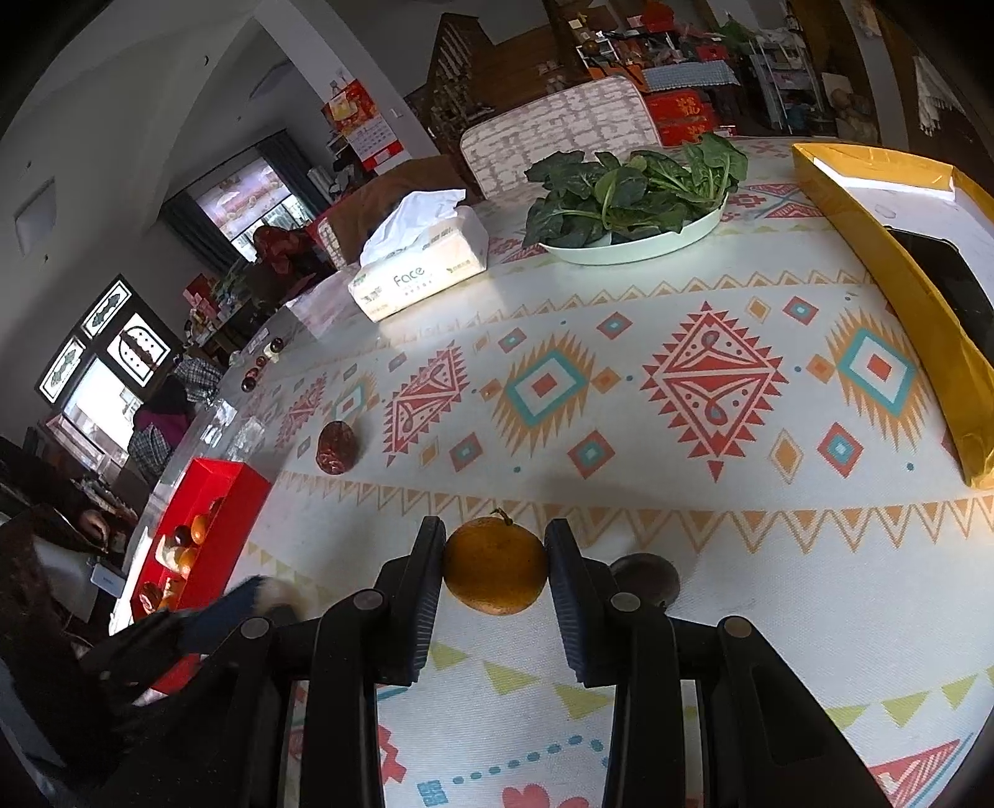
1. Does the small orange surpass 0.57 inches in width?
yes
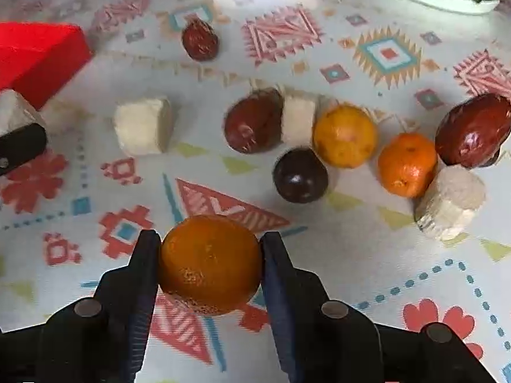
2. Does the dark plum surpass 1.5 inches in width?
no
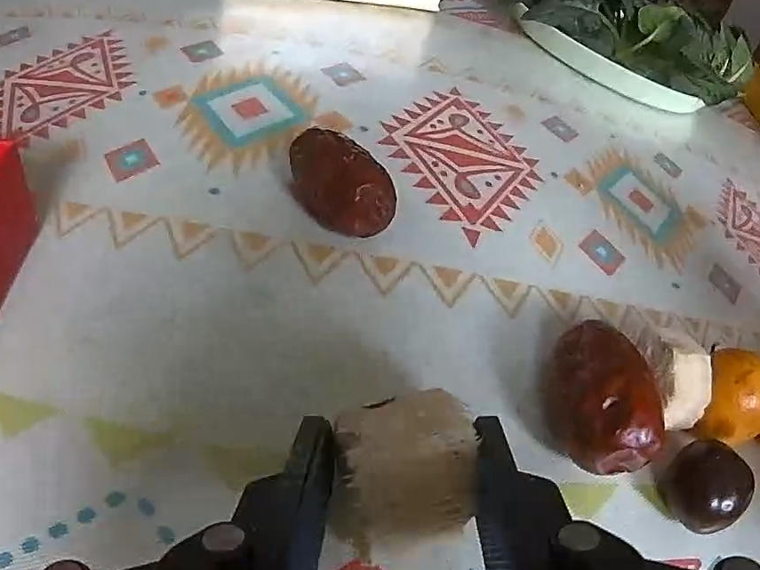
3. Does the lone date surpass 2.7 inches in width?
no
